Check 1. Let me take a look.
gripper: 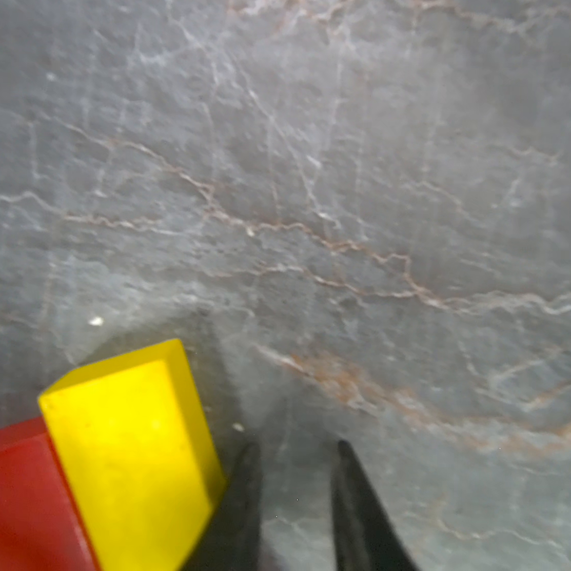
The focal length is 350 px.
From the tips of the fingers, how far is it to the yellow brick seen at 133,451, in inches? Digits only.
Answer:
1.7
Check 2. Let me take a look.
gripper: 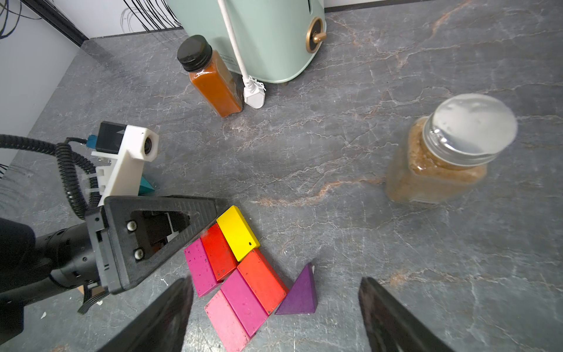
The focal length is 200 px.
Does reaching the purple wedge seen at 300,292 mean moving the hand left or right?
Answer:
right
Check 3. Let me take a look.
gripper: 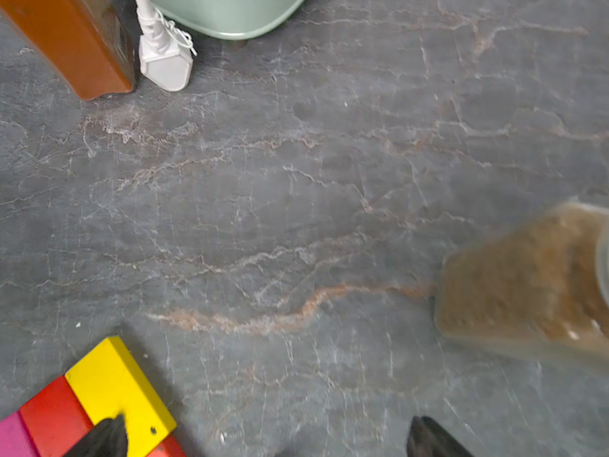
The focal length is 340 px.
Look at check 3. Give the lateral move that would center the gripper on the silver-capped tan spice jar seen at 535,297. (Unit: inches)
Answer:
3.6 right
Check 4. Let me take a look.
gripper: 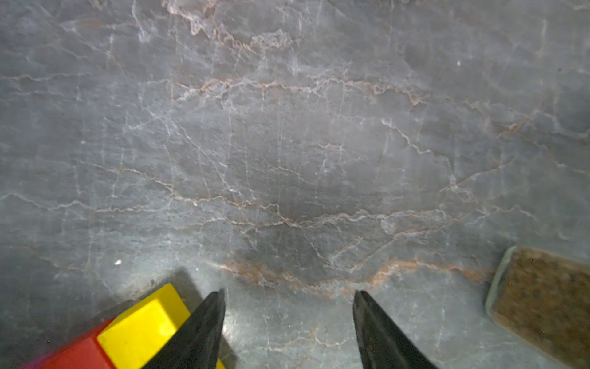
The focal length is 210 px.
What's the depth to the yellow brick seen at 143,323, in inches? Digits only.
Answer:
3.7
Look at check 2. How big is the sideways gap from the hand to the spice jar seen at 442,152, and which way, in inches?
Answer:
4.2 right
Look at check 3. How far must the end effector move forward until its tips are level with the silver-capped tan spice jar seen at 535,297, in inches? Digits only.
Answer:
1.4
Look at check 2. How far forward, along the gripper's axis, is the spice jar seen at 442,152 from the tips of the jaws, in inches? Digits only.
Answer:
2.3
